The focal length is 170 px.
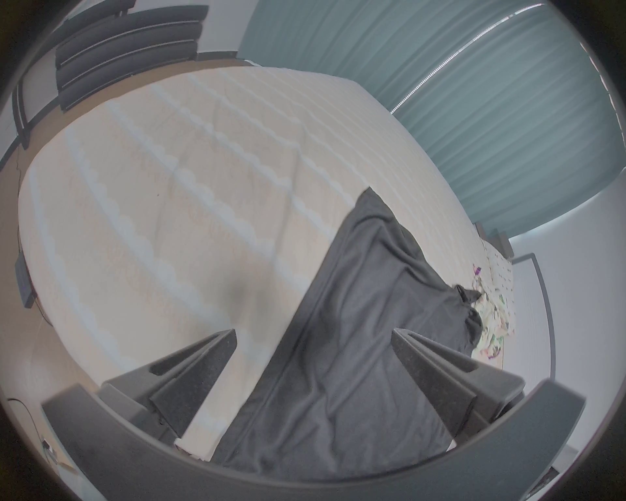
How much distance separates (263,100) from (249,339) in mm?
382

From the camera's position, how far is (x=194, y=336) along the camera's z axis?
0.350ft

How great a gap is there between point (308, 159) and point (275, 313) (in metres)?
0.219

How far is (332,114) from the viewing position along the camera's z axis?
1.167 ft

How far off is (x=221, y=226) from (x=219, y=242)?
0.051 feet

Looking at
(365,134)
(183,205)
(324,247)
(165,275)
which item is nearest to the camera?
(165,275)

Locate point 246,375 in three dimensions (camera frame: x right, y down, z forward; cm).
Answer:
(-5.5, 10.3, 11.5)

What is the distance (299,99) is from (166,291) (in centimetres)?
44.4

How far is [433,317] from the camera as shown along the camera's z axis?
0.877 feet

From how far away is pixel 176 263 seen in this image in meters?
0.116

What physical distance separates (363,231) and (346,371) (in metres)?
0.174

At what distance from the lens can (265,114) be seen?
235 millimetres

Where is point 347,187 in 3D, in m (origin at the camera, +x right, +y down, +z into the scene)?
(0.057, -0.103, 0.263)

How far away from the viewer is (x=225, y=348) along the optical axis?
79 mm

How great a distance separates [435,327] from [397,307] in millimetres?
129

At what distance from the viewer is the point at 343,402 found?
0.139 m

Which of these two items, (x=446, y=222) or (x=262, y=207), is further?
(x=446, y=222)

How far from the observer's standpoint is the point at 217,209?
0.487 feet

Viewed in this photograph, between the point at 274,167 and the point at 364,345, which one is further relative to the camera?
the point at 274,167

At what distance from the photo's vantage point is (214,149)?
16.6 cm

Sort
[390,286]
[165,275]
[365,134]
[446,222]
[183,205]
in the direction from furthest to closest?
[446,222], [365,134], [390,286], [183,205], [165,275]

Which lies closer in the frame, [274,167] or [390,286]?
[274,167]

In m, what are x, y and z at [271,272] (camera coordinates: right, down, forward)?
(-0.039, 0.021, 0.158)
